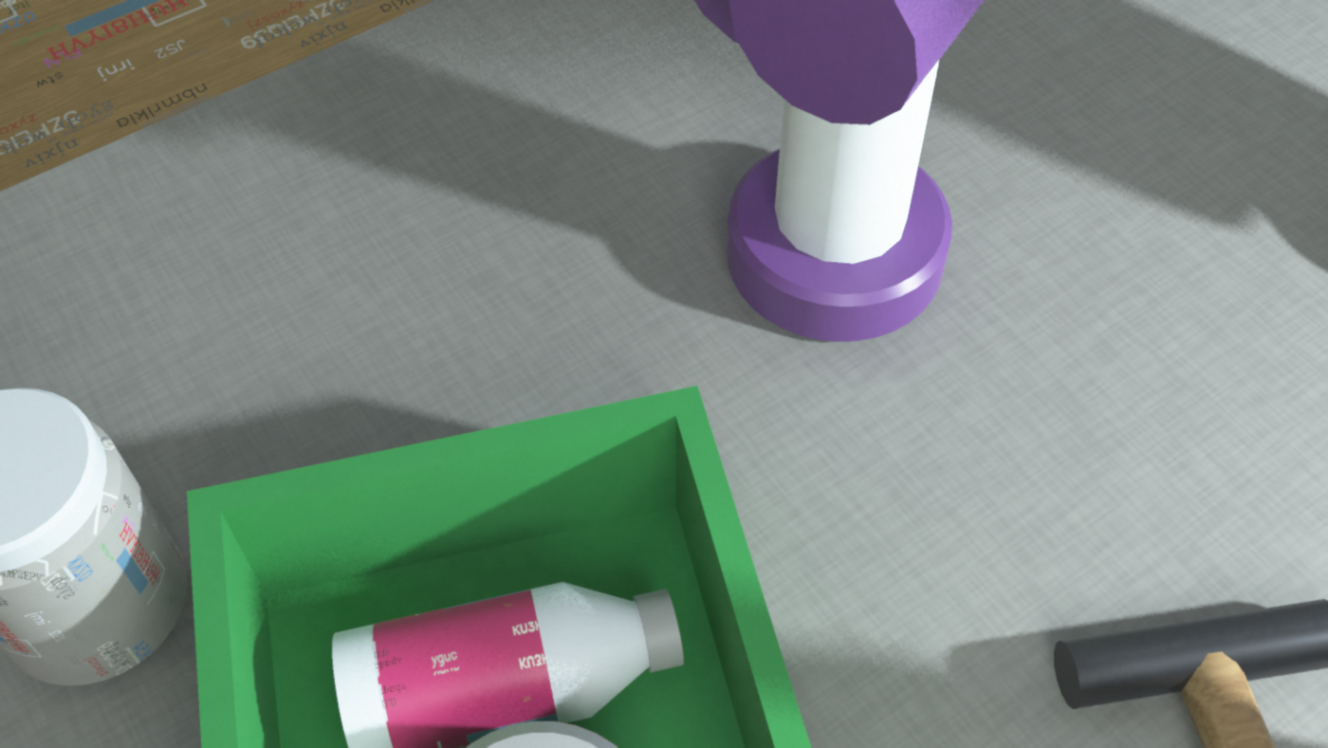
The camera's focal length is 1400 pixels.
What's the camera's distance to the point at (120, 553)? Report lengths in centimetres. Answer in JSON. Answer: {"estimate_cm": 52.1}
Which of the two, the bottle at (497, 664) or the point at (777, 258), is further from the camera? Answer in JSON. Answer: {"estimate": "point at (777, 258)"}
Range to the point at (770, 487)? Report lengths in centimetres. Answer in JSON. Answer: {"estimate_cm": 61.7}
What's the extra depth of the point at (1030, 36) beyond the point at (241, 385)? Report lengths in centimetres. Answer in JSON. Answer: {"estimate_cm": 13.1}
Please report the distance between the lens and the point at (559, 125). Report lengths in centimetres. Answer in JSON. Answer: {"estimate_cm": 74.5}
Depth to the point at (720, 140), please. Report lengths in centimetres. Answer in JSON. Answer: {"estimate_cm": 73.8}
